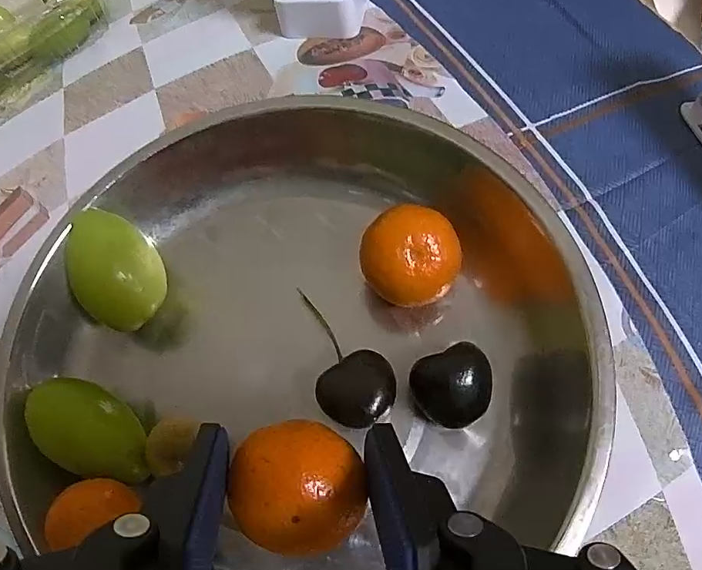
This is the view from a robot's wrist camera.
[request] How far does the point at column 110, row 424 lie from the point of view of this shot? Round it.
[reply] 6 inches
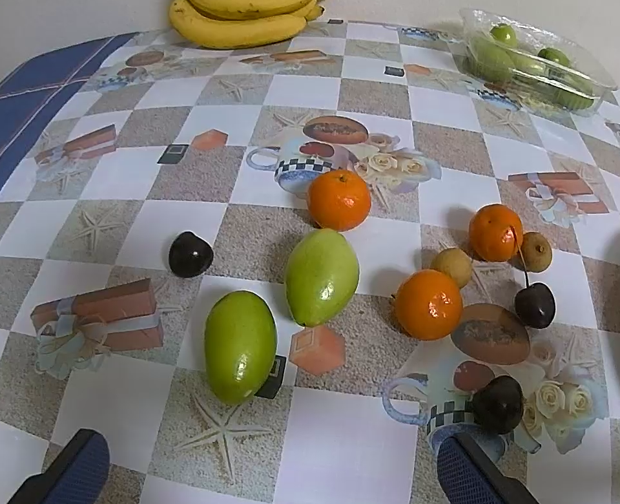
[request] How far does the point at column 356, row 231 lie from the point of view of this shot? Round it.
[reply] 10 inches
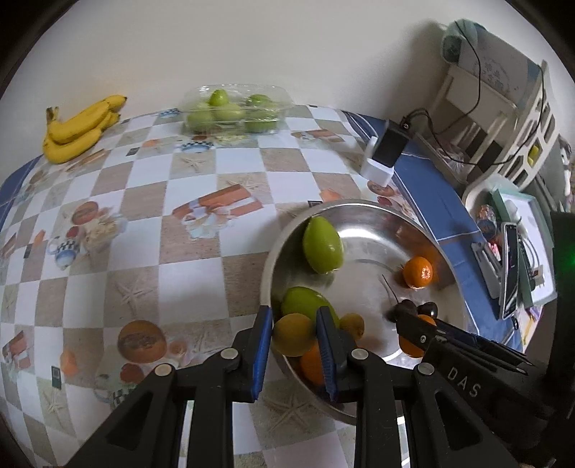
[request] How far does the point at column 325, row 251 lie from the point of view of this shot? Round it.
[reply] 8 inches
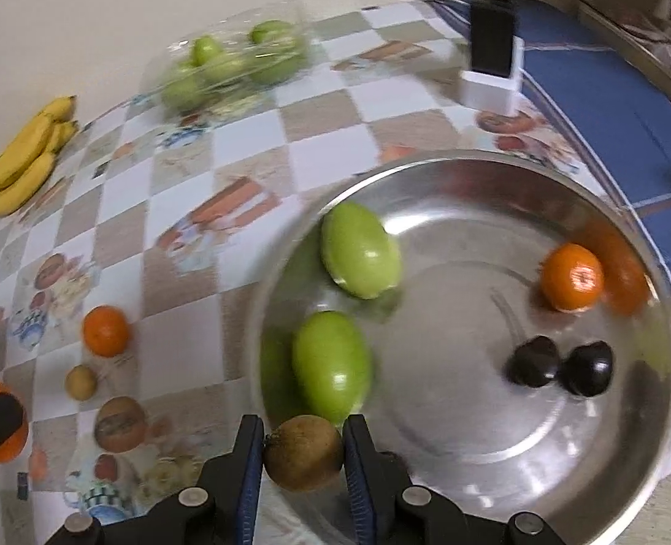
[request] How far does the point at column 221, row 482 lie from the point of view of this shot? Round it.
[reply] 3 inches
